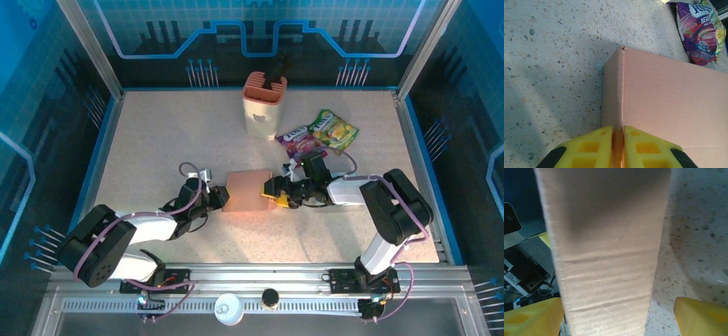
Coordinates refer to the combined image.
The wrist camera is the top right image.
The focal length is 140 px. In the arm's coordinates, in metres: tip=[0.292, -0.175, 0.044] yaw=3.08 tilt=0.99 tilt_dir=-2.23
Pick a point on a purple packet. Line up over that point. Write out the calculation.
Purple packet: pixel (701, 33)
Spot straight below the gripper: (617, 133)
Error right in the picture ≈ 0.237 m
Error up in the picture ≈ 0.196 m
Picture right, in the arm's axes = (cos(yaw), sin(yaw)) = (cos(3.08), sin(3.08)) = (-0.998, 0.062)
Picture up, in the arm's axes = (-sin(yaw), cos(yaw)) = (-0.062, -0.998)
Move = error right · picture right + error up · picture up = 0.237 · (-0.998, 0.062) + 0.196 · (-0.062, -0.998) = (-0.249, -0.181) m
New position = tip + move = (0.292, -0.175) + (-0.249, -0.181) = (0.043, -0.356) m
Length of the move = √((-0.249)² + (-0.181)²) = 0.308 m
Already lined up (within 0.02 m)? 0.308 ≥ 0.02, so no
